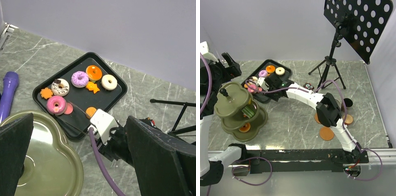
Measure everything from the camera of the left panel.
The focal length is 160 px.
Question: Should you shift left or right to be lined up with the green stand near (51, 172)?
Answer: left

Question: Fingertips: closer than 60 cm to the pink donut near (56, 104)?
Answer: yes

